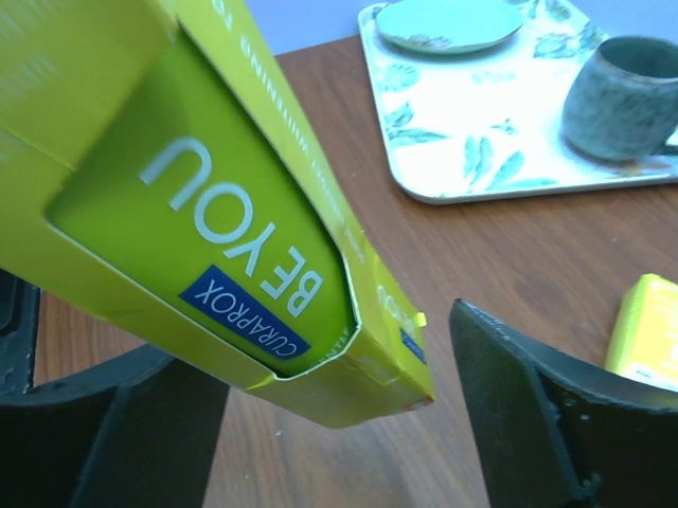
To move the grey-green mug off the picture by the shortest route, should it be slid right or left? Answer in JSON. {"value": "right"}
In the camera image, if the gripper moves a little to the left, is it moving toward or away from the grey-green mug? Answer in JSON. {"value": "away from"}
